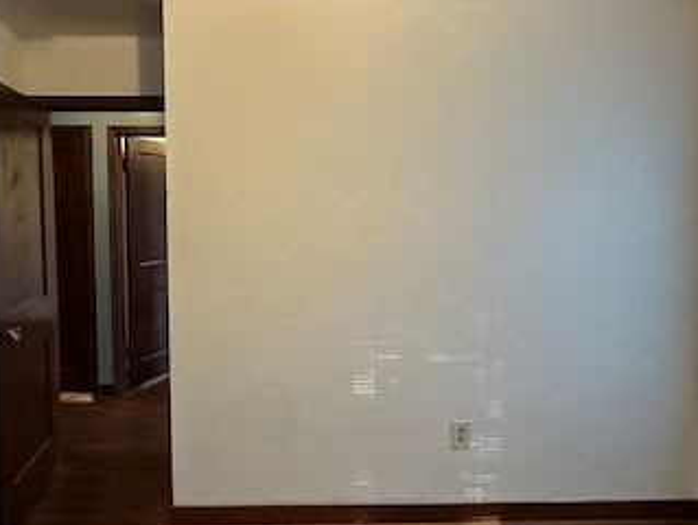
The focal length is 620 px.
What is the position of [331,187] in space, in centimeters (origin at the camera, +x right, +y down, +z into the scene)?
(-8, -33, 266)

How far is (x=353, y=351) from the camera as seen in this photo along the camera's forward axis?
2.75 metres

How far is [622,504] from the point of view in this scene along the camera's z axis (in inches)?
114

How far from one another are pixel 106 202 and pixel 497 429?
10.5 ft

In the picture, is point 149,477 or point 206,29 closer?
point 206,29

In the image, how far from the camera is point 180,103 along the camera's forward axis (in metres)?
2.57

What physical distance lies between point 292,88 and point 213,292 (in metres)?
0.93

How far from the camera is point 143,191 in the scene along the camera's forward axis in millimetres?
4664

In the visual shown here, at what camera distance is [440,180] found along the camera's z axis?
8.83 feet

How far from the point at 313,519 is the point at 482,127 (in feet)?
6.17

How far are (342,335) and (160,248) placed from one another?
8.67 feet

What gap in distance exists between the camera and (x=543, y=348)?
9.16 feet

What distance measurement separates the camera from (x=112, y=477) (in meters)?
3.26

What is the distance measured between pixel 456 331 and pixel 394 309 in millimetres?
289

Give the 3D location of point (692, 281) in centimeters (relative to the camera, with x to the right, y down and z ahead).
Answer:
(152, 8, 280)

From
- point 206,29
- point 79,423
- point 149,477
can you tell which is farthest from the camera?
point 79,423

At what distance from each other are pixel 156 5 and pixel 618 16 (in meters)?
2.00

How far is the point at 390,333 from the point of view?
275 cm

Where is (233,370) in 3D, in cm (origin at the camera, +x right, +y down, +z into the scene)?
(-51, 47, 271)

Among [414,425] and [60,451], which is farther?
[60,451]

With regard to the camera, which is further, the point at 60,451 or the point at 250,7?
the point at 60,451

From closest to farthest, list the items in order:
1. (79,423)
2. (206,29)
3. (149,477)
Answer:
(206,29)
(149,477)
(79,423)

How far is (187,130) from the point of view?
8.49 feet
